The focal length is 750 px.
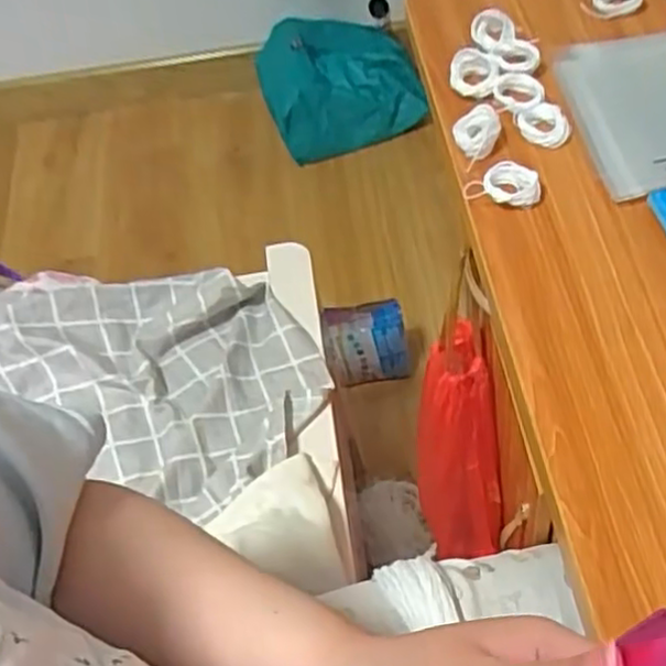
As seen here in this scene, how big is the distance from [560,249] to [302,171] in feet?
4.500

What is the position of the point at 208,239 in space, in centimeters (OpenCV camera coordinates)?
(-26.2, -19.1, 182.4)

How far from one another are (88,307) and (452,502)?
449 millimetres

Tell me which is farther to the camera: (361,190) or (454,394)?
(361,190)

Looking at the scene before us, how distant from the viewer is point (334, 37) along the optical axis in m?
1.789

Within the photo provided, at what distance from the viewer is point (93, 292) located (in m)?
0.902

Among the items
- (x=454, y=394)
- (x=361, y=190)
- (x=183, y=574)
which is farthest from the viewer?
(x=361, y=190)

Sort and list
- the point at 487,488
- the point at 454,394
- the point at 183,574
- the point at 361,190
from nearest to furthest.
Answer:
1. the point at 183,574
2. the point at 454,394
3. the point at 487,488
4. the point at 361,190

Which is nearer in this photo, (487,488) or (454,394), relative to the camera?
(454,394)

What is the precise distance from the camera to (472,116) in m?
0.489

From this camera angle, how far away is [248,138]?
1.778 m

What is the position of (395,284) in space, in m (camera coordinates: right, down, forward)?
(0.149, -0.098, 1.723)

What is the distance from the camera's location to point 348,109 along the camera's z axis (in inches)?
68.35

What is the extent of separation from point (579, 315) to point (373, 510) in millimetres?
814

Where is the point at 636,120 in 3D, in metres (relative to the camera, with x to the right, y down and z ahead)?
(0.188, -0.128, 0.468)

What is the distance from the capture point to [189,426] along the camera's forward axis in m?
0.806

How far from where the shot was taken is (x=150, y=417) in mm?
823

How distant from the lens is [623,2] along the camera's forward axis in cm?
55.7

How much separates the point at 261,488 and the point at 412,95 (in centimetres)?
119.3

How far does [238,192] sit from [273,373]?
1.018m

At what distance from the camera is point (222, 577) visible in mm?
339

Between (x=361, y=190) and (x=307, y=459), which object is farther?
(x=361, y=190)

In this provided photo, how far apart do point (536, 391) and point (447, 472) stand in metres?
0.398
